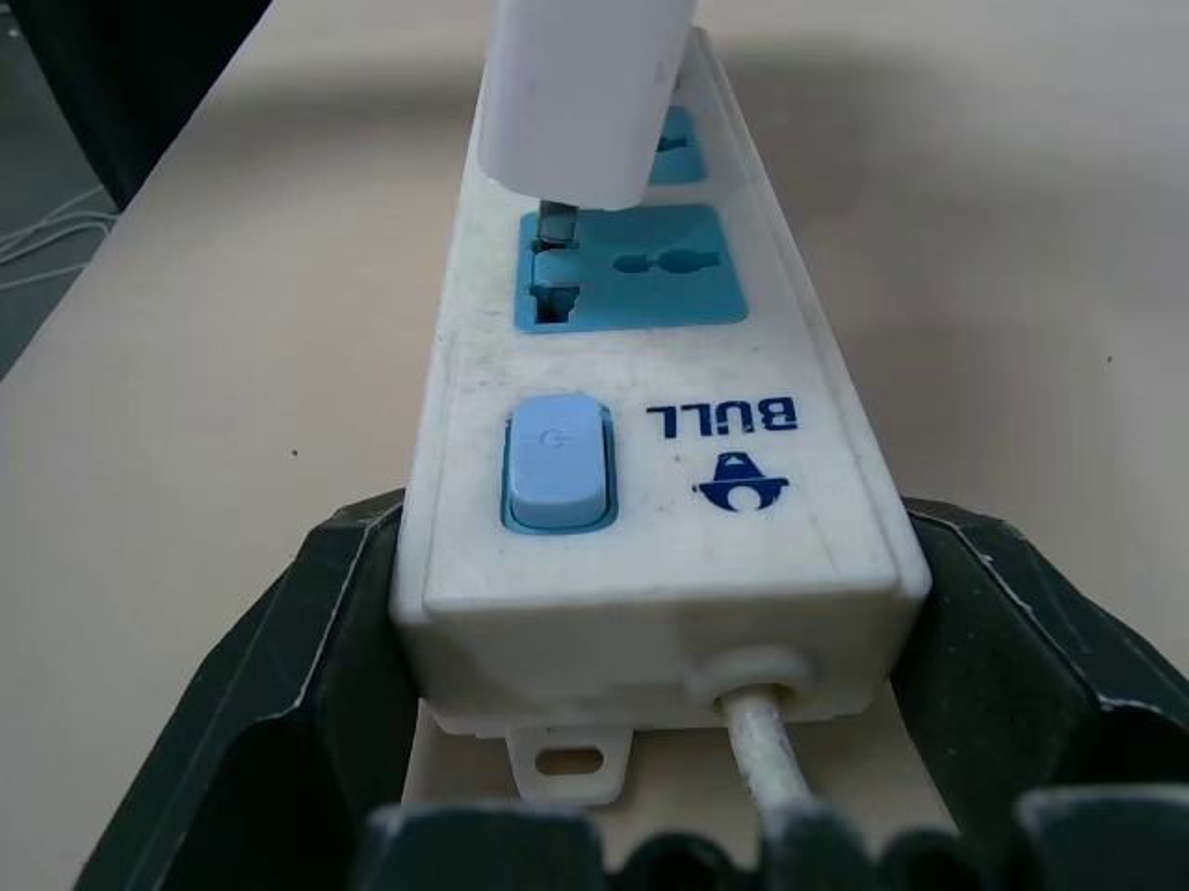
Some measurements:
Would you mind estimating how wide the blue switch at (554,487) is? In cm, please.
1.1 centimeters.
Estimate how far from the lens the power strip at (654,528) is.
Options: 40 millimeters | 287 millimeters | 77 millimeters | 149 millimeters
77 millimeters
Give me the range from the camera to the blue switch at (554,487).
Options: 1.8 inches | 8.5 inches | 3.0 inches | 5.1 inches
3.0 inches
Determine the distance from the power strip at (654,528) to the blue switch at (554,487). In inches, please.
0.4 inches.
